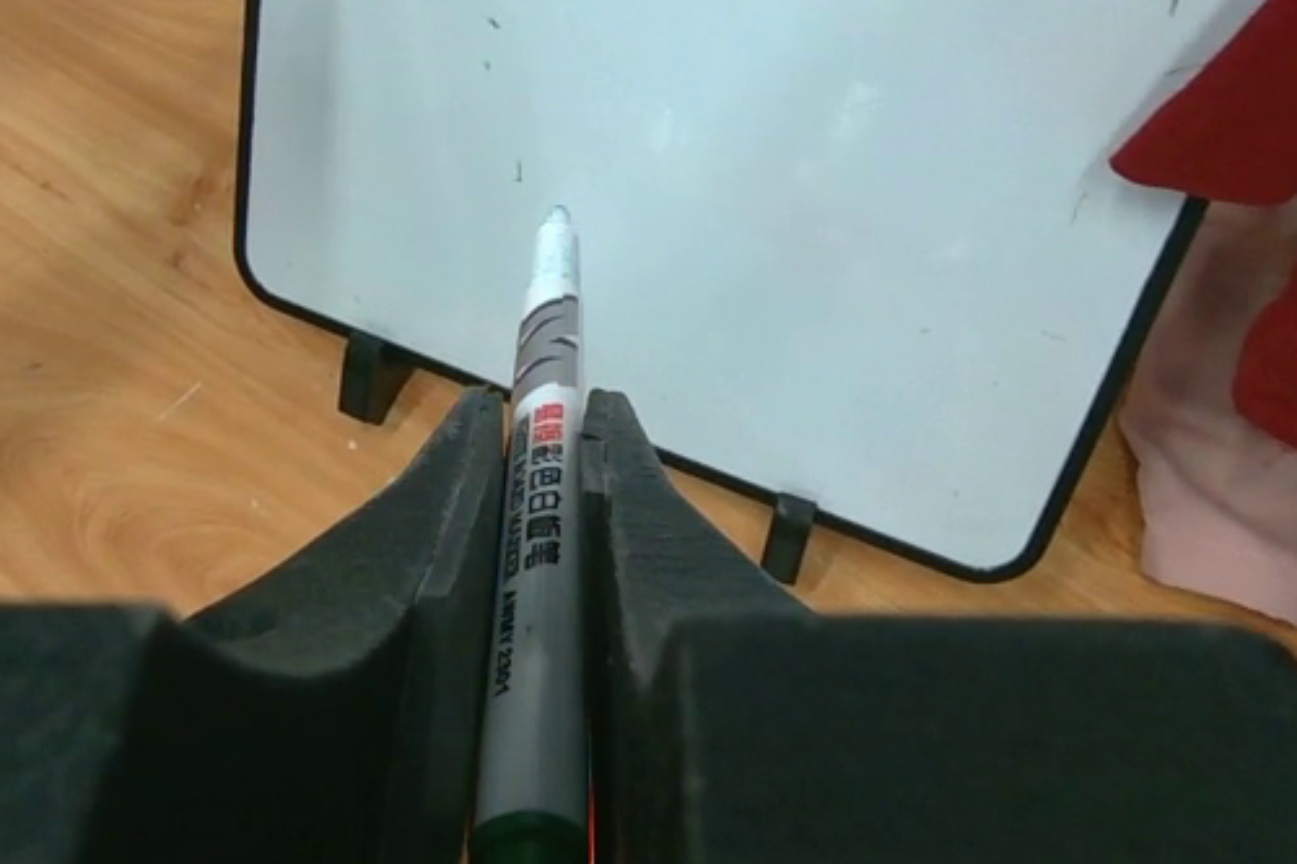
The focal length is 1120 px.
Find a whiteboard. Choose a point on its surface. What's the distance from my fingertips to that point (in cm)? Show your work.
Where the fingertips would meet: pixel (549, 420), depth ≈ 14.9 cm
Whiteboard: pixel (769, 22), depth ≈ 31.2 cm
Forward = object depth - fingertip depth = 31.2 - 14.9 = 16.3 cm
Right of the fingertips ≈ 5.5 cm
Down from the fingertips ≈ -9.0 cm
Total distance = √(forward² + right² + down²) = √(16.3² + 5.5² + (-9.0)²) = 19.4 cm
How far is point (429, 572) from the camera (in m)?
0.09
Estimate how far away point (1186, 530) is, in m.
0.37
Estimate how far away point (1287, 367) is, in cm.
29.0
